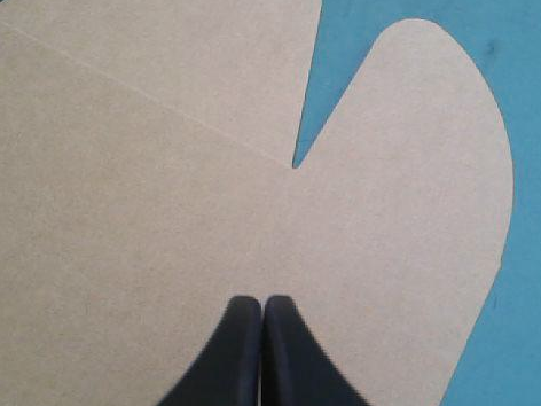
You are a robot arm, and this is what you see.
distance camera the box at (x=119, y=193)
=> 26.6 cm.
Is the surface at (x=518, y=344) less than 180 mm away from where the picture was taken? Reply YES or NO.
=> NO
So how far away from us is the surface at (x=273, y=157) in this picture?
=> 26.9 cm.
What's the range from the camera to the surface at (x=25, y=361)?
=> Roughly 24.8 cm.
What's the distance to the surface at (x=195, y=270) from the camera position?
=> Looks like 25.6 cm.
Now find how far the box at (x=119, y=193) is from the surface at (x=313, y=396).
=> Straight line: 20.2 cm.
